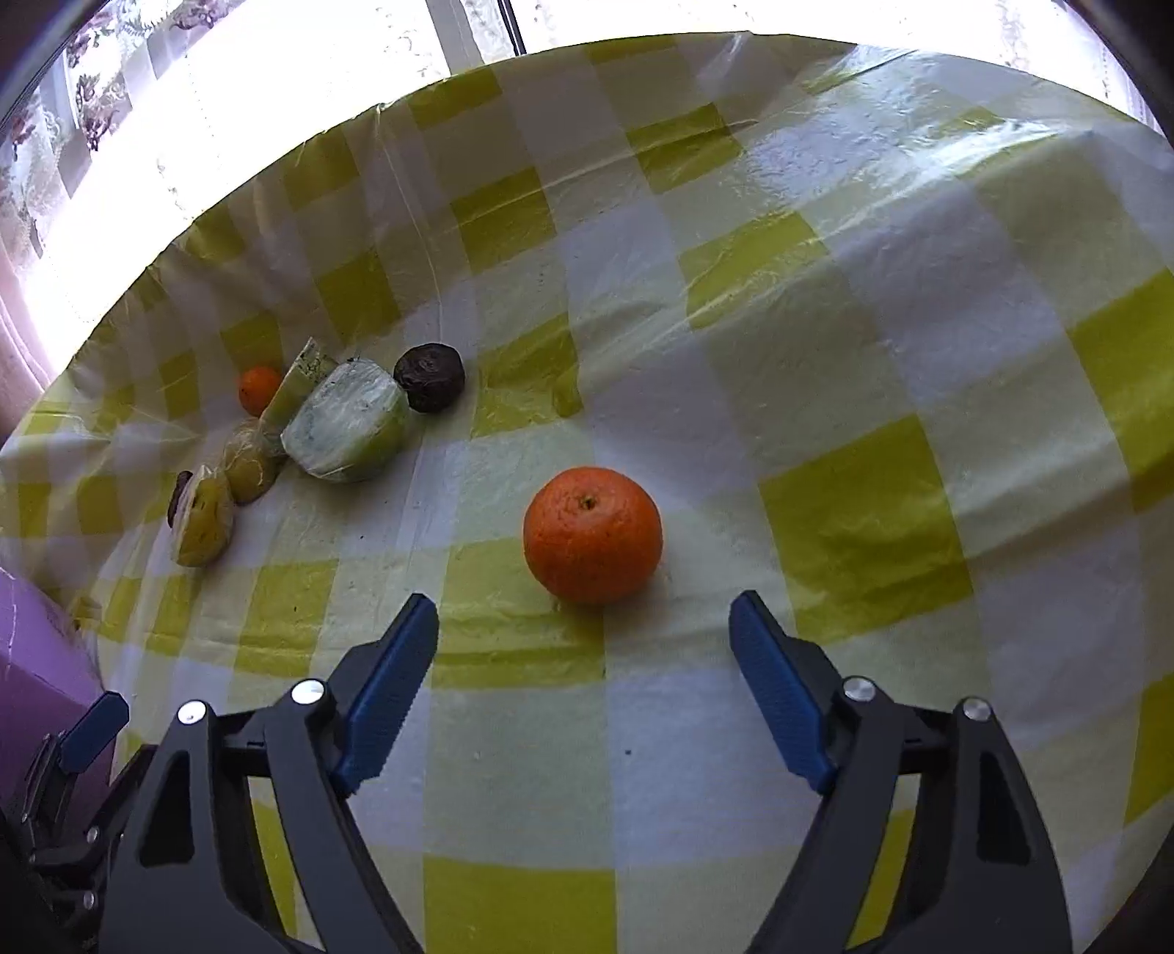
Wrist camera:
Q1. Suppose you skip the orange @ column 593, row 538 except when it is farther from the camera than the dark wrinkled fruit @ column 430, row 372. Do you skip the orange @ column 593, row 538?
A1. yes

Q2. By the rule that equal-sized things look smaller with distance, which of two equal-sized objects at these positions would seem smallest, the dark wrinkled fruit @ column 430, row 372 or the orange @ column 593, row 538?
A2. the dark wrinkled fruit

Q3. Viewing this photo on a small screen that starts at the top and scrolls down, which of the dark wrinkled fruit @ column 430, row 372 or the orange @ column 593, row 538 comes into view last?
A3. the orange

